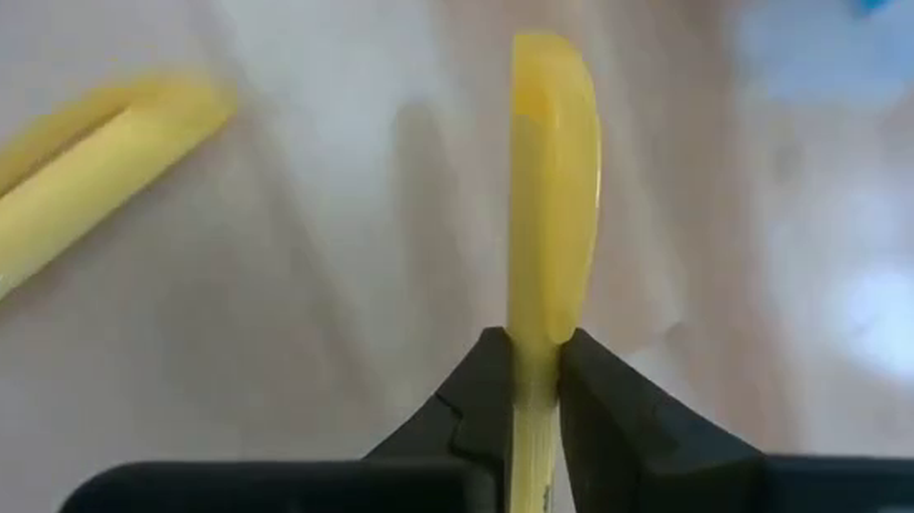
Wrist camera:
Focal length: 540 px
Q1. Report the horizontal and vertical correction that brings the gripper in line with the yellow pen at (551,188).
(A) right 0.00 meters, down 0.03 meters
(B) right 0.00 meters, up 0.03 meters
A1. B

